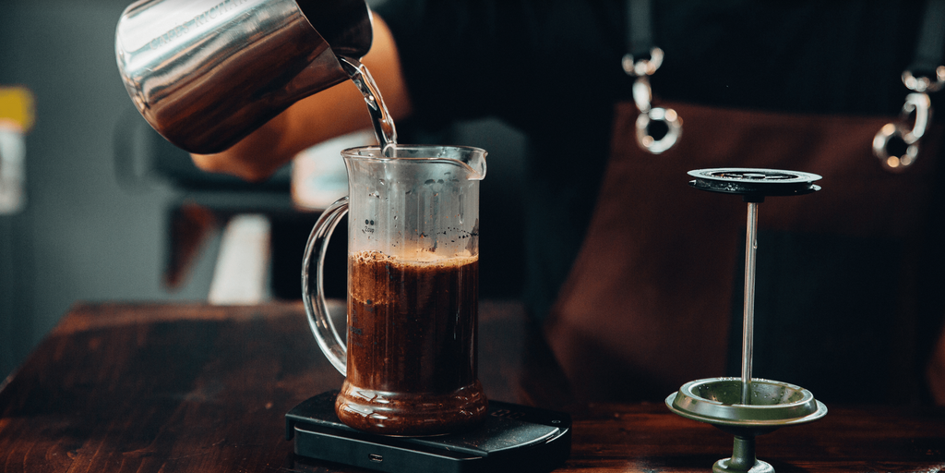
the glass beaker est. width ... 0.109 m.
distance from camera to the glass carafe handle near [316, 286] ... 0.849 m.
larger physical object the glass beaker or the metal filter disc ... The glass beaker.
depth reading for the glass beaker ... 0.786 m.
